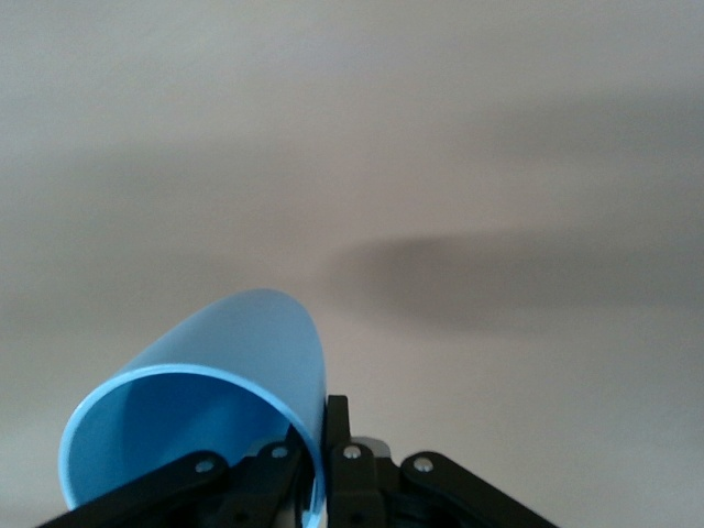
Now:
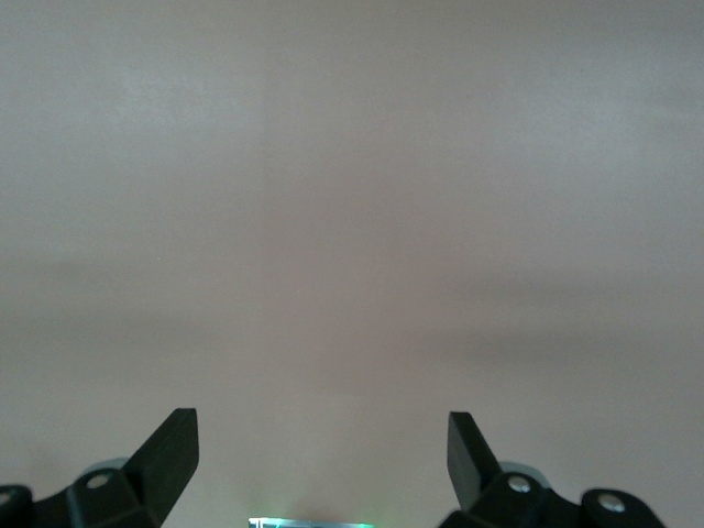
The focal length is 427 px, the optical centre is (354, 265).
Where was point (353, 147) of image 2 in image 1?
[438, 58]
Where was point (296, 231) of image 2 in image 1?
[340, 240]
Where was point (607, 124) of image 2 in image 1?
out of view
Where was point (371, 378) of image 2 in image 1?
[491, 453]
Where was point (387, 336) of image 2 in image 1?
[520, 396]
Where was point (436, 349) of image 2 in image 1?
[610, 414]
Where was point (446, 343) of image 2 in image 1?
[630, 406]
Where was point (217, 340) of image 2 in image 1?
hidden
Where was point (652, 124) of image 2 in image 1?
out of view
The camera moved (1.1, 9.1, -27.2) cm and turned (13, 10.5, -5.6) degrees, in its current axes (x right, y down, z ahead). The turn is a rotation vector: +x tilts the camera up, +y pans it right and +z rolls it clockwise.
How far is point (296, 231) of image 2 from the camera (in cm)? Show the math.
In image 1: (340, 240)
Lens distortion: small
With the camera's turn undone = (340, 240) rotated by (-13, -10.5, 5.6) degrees = (257, 333)
Disparity in y = 333 − 231 = 102 px
Pixels from centre = 333 − 265 = 68 px
Depth = (focal length × move down − pixels from centre × move ahead) ÷ disparity = (427 × 9.1 − 68 × (-27.2)) ÷ 102 = (3885.7 − (-1849.6)) ÷ 102 = 5735.3 ÷ 102 = 56.2 cm
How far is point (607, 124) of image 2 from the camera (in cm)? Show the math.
In image 1: out of view, so can't triangulate
Depth ≈ 52.6 cm
